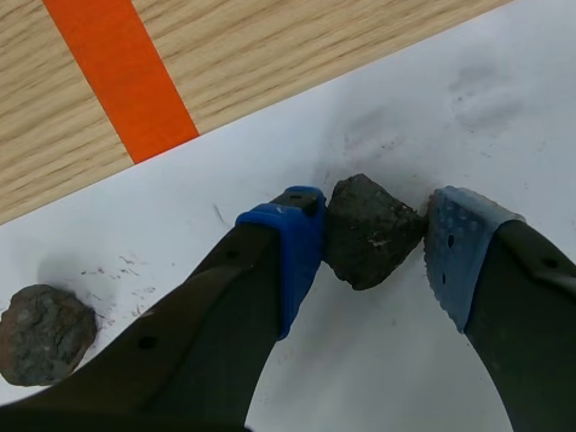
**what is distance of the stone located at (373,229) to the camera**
~12.2 cm

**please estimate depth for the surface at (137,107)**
~11.9 cm

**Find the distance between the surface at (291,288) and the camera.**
~12.0 cm

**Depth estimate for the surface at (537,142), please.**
~10.7 cm

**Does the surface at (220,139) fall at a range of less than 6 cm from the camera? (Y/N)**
N

